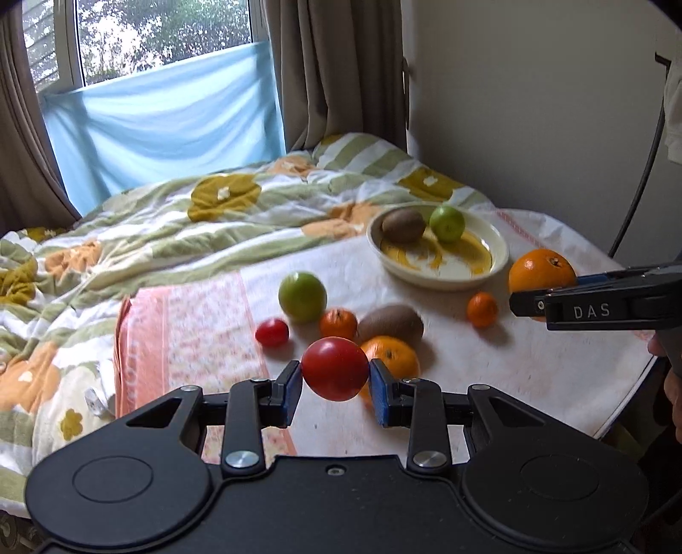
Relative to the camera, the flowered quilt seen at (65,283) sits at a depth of 71 cm.
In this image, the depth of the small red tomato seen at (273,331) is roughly 32 cm.
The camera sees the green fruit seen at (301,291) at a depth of 33 cm.
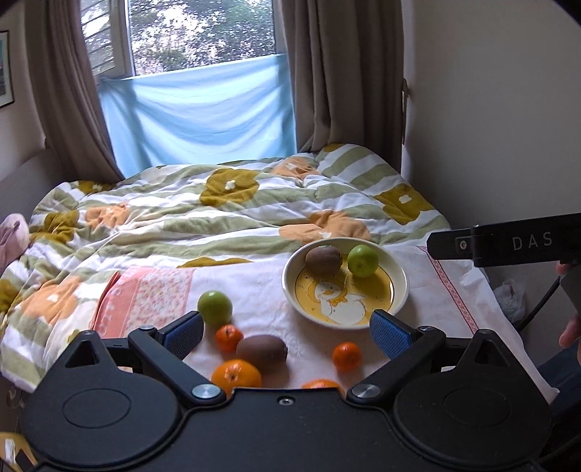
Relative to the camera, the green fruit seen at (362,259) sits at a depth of 42 cm.
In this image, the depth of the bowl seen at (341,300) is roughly 41 cm.
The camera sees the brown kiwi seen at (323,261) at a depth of 44 cm.
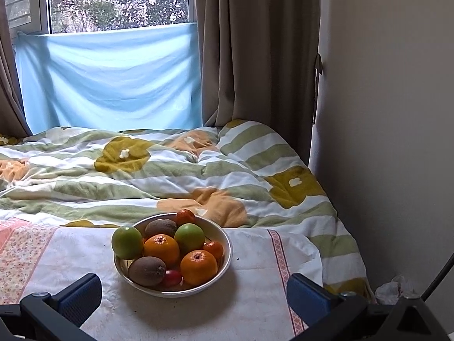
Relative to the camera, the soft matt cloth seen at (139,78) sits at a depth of 155 cm.
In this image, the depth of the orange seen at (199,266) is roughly 43 cm.
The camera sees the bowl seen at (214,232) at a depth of 53 cm.
